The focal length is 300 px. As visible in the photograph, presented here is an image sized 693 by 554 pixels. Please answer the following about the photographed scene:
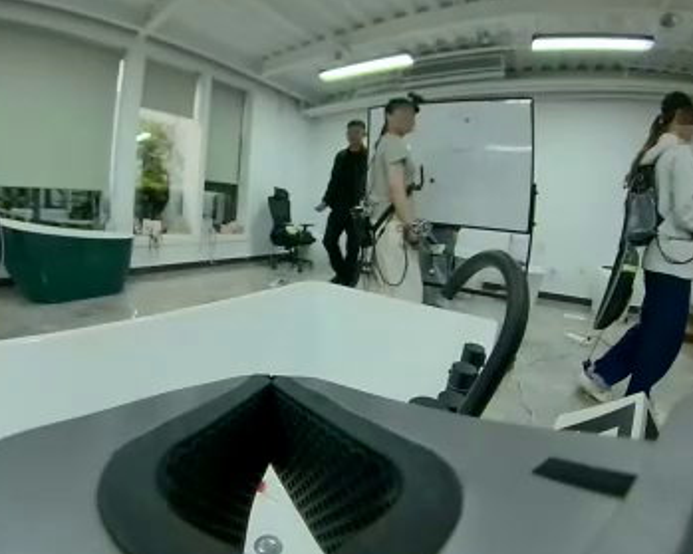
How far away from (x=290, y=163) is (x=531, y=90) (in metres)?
3.577

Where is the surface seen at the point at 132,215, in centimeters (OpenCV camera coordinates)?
(-231.8, -63.3, 266.2)

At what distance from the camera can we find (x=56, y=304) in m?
1.678

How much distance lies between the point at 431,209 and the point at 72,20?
3.814 m

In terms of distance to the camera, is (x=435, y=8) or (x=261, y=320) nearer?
(x=261, y=320)

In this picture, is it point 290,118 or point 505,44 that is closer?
point 505,44

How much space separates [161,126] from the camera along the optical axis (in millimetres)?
2733

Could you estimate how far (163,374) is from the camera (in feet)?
2.173

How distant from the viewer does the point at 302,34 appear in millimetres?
2764

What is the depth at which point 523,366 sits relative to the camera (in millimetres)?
2206

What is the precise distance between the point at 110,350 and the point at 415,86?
14.433 feet

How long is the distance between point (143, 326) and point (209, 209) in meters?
3.466

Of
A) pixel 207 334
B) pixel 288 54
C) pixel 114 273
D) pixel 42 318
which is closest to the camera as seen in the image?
pixel 207 334

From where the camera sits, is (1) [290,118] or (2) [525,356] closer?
(2) [525,356]

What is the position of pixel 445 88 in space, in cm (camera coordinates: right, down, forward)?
(143.2, -241.1, 355.3)

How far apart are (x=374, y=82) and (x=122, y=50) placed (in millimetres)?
3377

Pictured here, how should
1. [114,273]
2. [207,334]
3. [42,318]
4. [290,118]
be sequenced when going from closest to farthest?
[207,334], [42,318], [114,273], [290,118]

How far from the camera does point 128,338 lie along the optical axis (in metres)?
0.568

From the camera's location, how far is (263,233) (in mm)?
4396

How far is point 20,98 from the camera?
1.365 metres

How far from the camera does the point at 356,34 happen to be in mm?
2737

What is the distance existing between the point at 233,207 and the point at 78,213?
2117 millimetres

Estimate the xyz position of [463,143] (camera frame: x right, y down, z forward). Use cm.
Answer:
(87.0, -91.0, 202.5)
